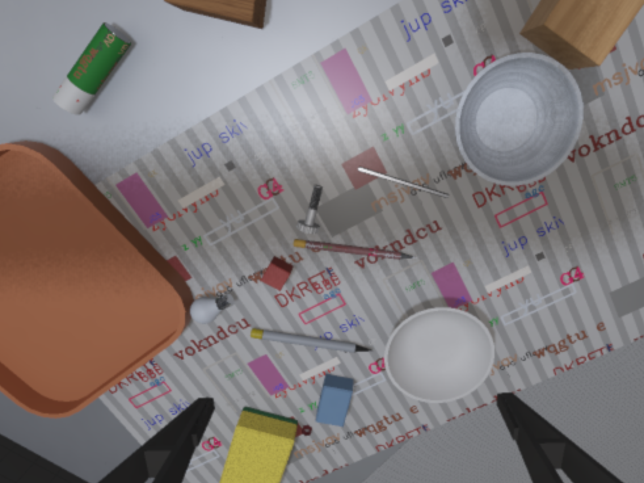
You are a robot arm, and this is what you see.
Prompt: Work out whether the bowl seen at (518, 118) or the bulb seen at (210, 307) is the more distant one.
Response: The bulb.

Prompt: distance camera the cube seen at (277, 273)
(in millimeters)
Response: 386 mm.

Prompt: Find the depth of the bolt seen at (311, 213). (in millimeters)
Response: 373 mm.

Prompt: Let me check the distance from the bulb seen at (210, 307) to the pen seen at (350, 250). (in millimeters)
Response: 134 mm.

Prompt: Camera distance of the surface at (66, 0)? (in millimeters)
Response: 355 mm.

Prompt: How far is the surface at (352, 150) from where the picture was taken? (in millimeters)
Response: 367 mm.

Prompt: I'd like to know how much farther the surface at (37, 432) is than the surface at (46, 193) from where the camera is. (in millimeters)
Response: 88 mm.

